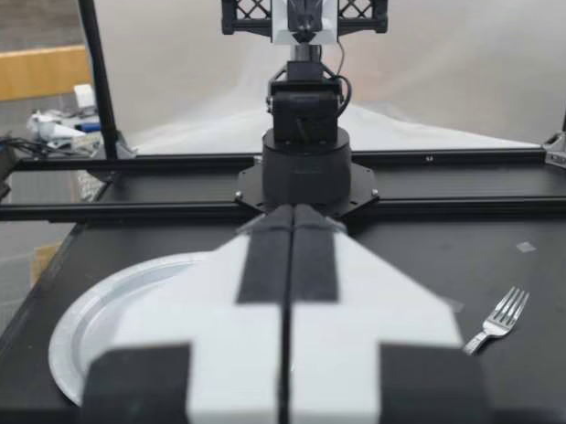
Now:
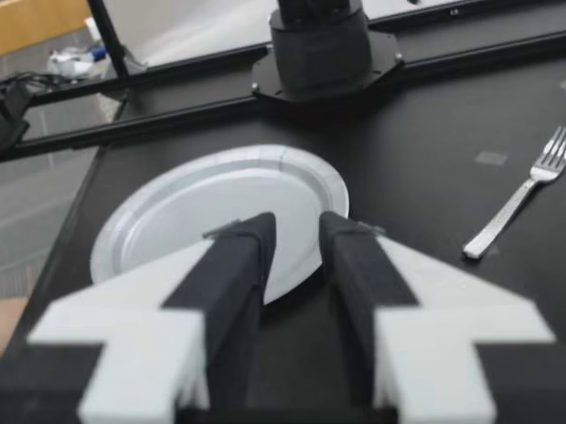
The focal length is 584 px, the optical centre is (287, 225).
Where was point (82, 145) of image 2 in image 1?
[59, 219]
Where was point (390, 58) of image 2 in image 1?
[367, 192]
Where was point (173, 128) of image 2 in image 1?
[152, 219]
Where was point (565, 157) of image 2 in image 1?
[515, 317]
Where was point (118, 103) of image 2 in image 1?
[101, 184]
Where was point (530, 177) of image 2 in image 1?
[482, 330]
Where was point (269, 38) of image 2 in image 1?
[258, 151]
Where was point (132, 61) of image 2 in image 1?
[123, 147]
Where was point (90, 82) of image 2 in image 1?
[78, 158]
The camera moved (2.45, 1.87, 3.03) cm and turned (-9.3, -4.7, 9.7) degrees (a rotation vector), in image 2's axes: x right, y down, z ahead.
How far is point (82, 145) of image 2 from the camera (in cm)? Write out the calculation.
Same point in image 1: (59, 219)
Lens distortion: small
Corrected for the turn = (59, 219) rotated by (9.3, 4.7, -9.7) degrees = (105, 159)
Shift in x = 105 - 82 = 23 px
Pixels from centre = 105 - 287 = -182 px
Depth = (focal length * move right - pixels from centre * move ahead) / shift = (584 * 2.45 - (-182) * 3.03) / 23 = (1430.8 - (-551.46)) / 23 = 1982.26 / 23 = 86.2 cm
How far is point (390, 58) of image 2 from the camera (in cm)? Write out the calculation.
Same point in image 1: (367, 192)
Lens distortion: small
Corrected for the turn = (367, 192) rotated by (9.3, 4.7, -9.7) degrees = (404, 77)
Shift in y = 77 - 58 = 19 px
Pixels from centre = 77 - 225 = -148 px
Depth = (focal length * move down - pixels from centre * move ahead) / shift = (584 * 1.87 - (-148) * 3.03) / 19 = (1092.08 - (-448.44)) / 19 = 1540.52 / 19 = 81.1 cm
